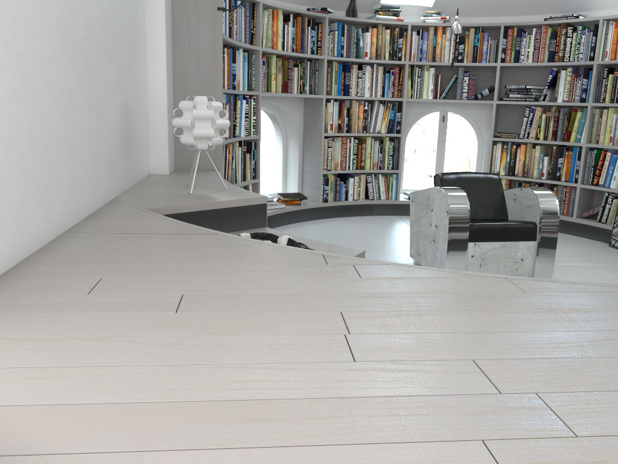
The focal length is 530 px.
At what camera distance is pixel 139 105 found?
328cm

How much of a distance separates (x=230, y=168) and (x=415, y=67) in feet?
8.30

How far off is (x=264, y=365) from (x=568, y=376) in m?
0.59

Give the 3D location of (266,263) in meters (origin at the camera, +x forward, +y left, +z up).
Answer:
(1.70, 0.14, -0.15)

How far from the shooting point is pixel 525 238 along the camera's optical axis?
145 inches

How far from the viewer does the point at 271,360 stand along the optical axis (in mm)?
1064

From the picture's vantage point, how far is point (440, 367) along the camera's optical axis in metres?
1.06

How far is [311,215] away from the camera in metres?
5.57

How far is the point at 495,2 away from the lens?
555cm

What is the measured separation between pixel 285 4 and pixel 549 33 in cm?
261

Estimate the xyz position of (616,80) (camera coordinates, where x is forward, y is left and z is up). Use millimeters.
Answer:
(4872, -2800, 1236)

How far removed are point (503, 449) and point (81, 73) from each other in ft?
6.82

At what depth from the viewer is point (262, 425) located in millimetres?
850

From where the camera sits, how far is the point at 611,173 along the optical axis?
4945 mm

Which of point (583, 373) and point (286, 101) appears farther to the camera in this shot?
point (286, 101)

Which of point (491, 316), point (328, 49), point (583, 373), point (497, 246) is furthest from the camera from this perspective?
point (328, 49)

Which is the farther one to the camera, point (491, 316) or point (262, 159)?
point (262, 159)

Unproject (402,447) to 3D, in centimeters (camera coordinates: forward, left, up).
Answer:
(80, -14, -35)

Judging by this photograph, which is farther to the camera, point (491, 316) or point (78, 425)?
point (491, 316)

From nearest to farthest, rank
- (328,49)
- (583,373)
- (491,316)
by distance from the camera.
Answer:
(583,373) < (491,316) < (328,49)

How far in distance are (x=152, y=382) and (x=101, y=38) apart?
1989mm

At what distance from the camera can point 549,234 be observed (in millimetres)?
3686

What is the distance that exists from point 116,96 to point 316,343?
2.09 meters
